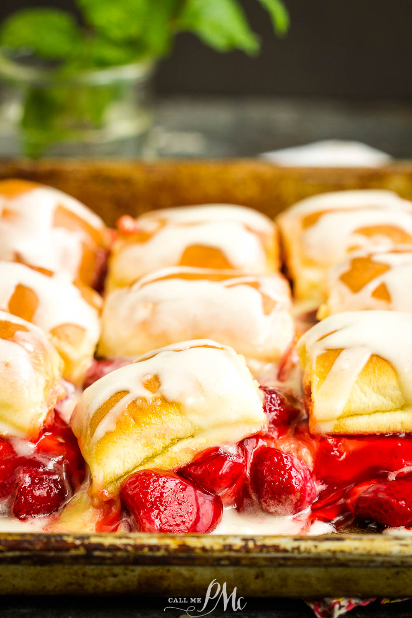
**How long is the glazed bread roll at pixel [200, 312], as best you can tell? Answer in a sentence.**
The object referred to as the glazed bread roll at pixel [200, 312] is roughly 6.2 cm long.

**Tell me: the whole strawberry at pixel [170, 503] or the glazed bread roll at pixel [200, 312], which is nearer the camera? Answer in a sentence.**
Between the whole strawberry at pixel [170, 503] and the glazed bread roll at pixel [200, 312], the one closer to the camera is the whole strawberry.

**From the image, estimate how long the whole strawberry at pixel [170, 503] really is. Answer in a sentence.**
The estimated length of the whole strawberry at pixel [170, 503] is 2.9 cm.

